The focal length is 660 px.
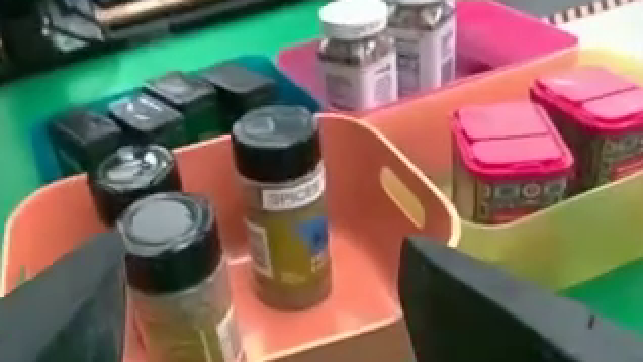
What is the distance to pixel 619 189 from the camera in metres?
0.341

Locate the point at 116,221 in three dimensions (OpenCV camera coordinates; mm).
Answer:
(-95, 19, 292)

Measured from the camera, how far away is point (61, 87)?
2.138 feet

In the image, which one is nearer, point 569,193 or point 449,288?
point 449,288

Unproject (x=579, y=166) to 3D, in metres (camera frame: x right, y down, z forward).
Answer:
(0.134, -0.008, 0.377)

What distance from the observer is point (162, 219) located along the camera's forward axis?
0.265 metres

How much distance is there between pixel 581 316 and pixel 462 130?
0.286 m

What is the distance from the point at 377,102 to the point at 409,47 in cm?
5.9

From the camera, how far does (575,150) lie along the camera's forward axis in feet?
1.234

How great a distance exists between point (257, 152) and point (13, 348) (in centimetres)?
25.2

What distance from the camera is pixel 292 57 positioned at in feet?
1.671

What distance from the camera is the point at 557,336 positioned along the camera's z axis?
75mm

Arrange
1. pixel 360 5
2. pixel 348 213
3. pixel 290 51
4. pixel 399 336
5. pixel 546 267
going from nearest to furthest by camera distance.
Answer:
pixel 399 336
pixel 546 267
pixel 348 213
pixel 360 5
pixel 290 51

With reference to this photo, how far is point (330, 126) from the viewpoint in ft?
1.273

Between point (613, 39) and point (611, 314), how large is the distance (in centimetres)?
268.4

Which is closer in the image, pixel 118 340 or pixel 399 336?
pixel 118 340

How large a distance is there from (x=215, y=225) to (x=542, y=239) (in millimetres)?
160

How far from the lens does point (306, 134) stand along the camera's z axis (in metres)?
0.317

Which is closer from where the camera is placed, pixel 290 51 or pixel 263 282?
pixel 263 282

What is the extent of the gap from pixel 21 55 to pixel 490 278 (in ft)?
2.312

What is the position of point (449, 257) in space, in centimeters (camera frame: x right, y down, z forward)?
(1.7, 1.1, 9.8)

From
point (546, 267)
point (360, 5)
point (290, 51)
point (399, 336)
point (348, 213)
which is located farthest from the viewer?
point (290, 51)

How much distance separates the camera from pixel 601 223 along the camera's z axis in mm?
350
